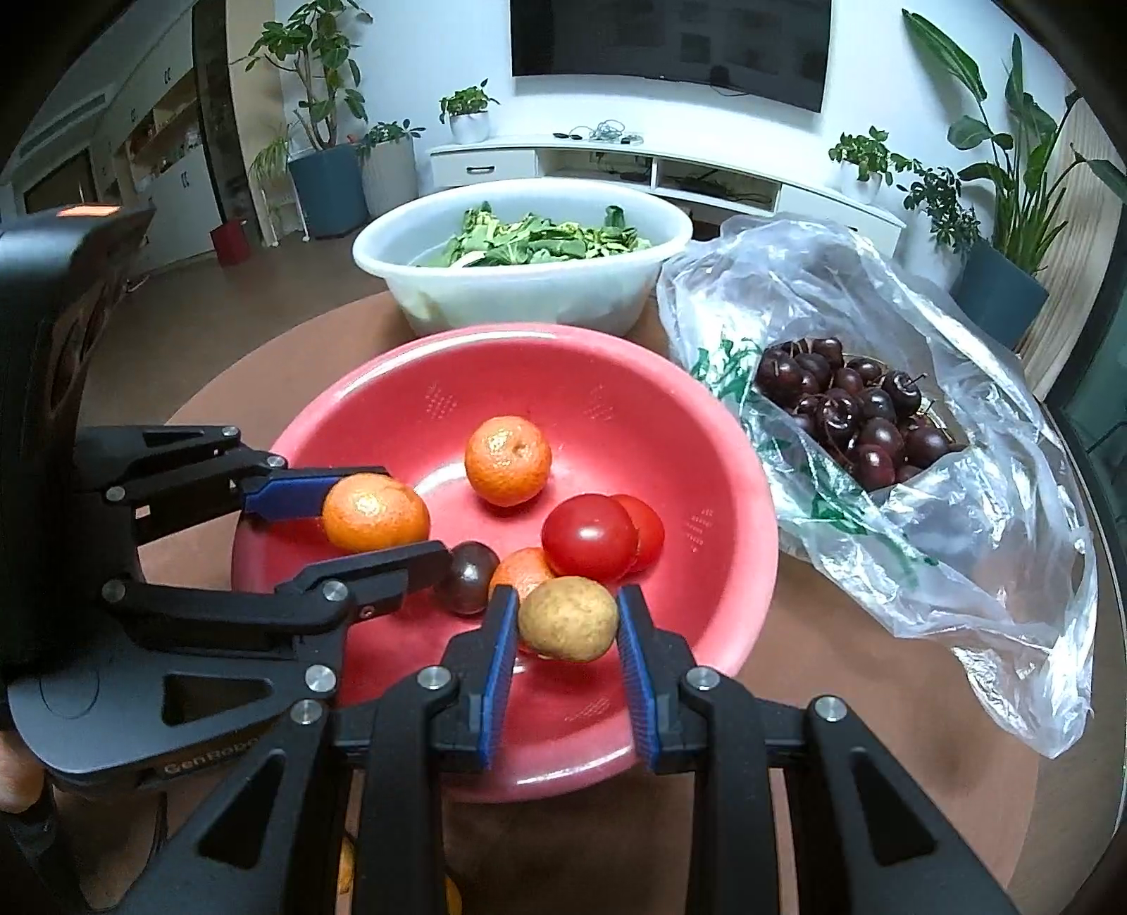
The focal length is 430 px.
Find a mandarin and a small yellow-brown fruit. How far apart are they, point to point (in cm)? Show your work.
Mandarin: at (365, 509), depth ~ 12.8 cm
Small yellow-brown fruit: at (569, 621), depth ~ 10.7 cm
Offset across the image ~ 7.0 cm
Depth offset = 12.8 - 10.7 = 2.1 cm
Total distance = sqrt(offset across the image**2 + depth offset**2) = sqrt(7.0**2 + 2.1**2) = 7.3 cm
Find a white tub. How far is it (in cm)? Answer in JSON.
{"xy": [600, 293], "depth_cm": 22.0}
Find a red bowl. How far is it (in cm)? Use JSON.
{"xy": [624, 421], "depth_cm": 19.4}
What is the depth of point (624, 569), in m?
0.140
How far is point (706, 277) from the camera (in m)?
0.205
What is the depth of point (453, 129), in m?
1.373
